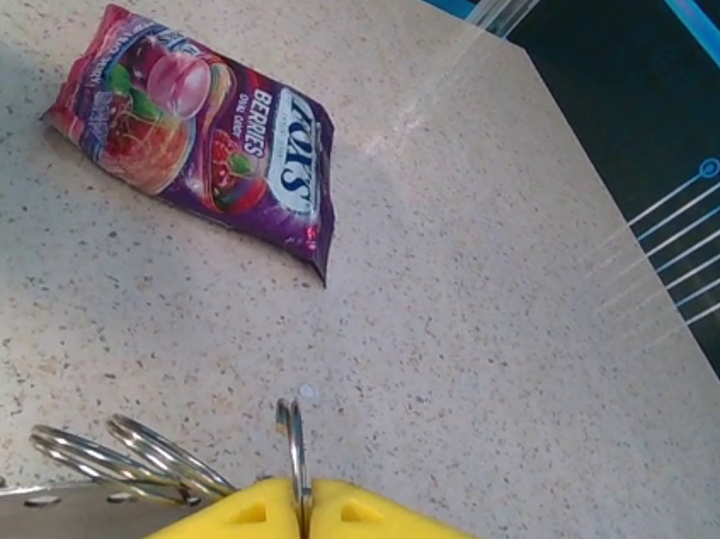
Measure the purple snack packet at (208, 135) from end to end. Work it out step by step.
True size ≈ 15.3 cm
Endpoints: (71, 68), (329, 195)
Size in the image = √((329 − 71)² + (195 − 68)²) = 288 px
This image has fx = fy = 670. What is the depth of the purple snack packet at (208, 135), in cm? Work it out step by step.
Distance from the camera = focal length × true size ÷ size in the image = 670 × 15.3 ÷ 288 = 35.6 cm
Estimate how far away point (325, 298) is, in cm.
36.1
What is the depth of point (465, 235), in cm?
47.1
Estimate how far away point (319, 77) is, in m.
0.49
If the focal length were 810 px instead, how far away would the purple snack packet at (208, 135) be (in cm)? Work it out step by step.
Distance from the camera = focal length × true size ÷ size in the image = 810 × 15.3 ÷ 288 = 43.0 cm
